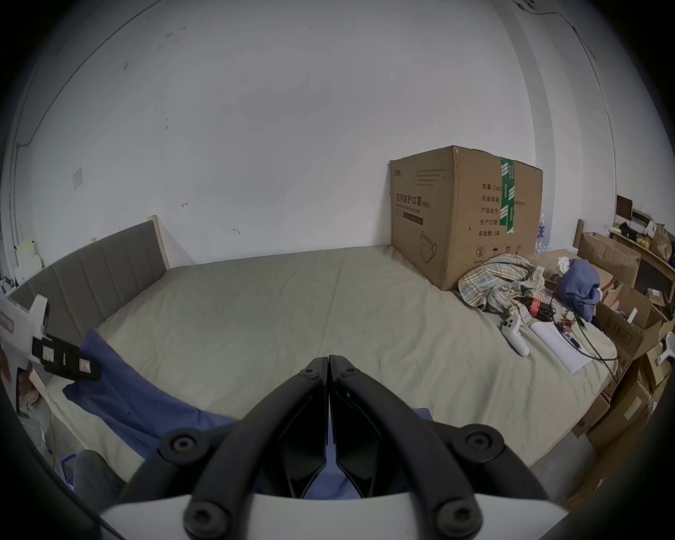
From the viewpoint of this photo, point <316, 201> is 111 centimetres away.
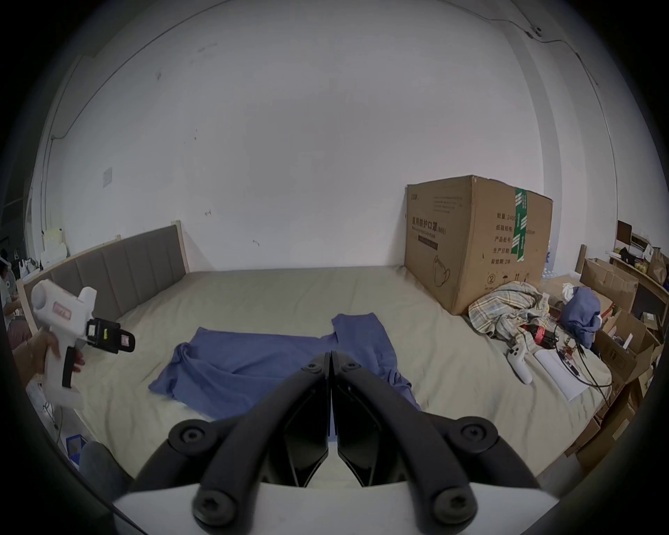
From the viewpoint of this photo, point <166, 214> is 107 centimetres away.
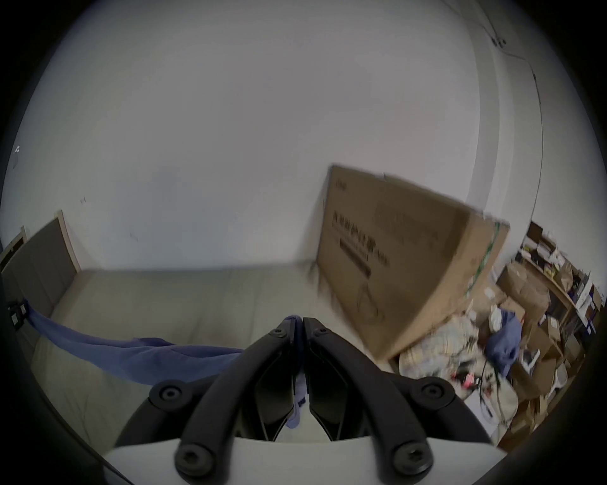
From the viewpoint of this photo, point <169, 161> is 52 centimetres away.
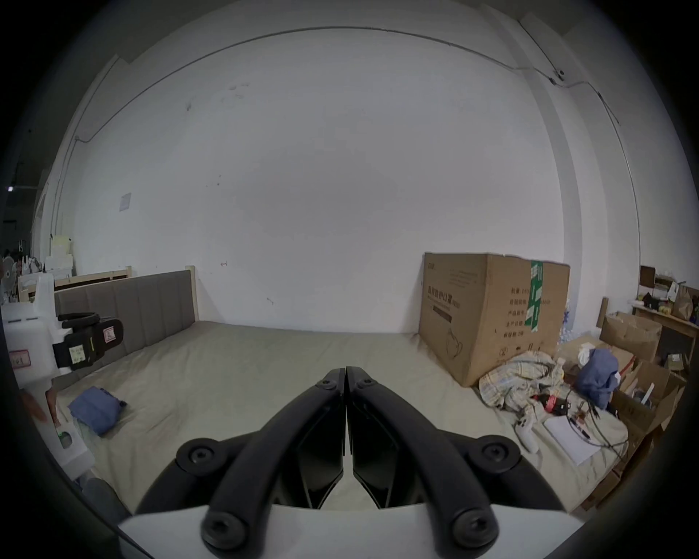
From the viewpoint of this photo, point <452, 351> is 76 centimetres away.
